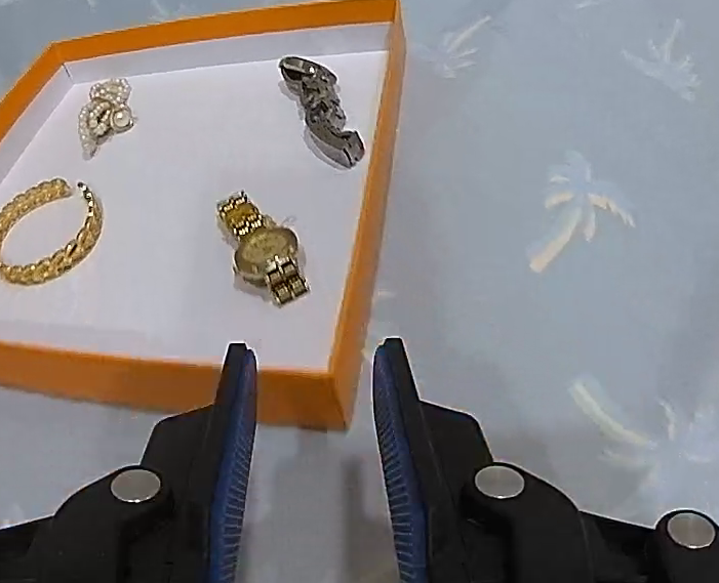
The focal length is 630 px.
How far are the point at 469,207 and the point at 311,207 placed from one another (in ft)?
0.20

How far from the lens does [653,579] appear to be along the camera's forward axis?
6.9 centimetres

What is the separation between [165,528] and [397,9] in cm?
25.9

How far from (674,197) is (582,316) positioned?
0.07 metres

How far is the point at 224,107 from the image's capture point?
0.978ft

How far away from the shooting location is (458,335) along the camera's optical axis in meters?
0.20

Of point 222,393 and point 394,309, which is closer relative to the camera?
point 222,393

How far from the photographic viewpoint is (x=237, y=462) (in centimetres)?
9.4

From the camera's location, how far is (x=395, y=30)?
10.57 inches

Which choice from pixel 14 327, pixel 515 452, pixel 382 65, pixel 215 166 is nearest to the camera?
pixel 515 452

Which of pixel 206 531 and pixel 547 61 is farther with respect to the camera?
pixel 547 61

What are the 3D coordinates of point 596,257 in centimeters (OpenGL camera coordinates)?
(8.1, 1.0, -20.7)

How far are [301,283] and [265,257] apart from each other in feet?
0.05

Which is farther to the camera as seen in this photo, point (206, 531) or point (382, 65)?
point (382, 65)

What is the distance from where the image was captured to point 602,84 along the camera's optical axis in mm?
260

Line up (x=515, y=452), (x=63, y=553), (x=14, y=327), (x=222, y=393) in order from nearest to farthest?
(x=63, y=553)
(x=222, y=393)
(x=515, y=452)
(x=14, y=327)

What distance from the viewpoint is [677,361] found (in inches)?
6.95

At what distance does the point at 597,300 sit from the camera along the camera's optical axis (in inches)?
7.75

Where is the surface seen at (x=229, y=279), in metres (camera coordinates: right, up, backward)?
(-0.047, 0.004, -0.228)

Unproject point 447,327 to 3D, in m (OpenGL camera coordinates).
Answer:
(0.028, -0.012, -0.201)

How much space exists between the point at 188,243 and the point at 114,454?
92 mm

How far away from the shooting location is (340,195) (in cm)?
24.6

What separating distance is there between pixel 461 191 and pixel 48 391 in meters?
0.17
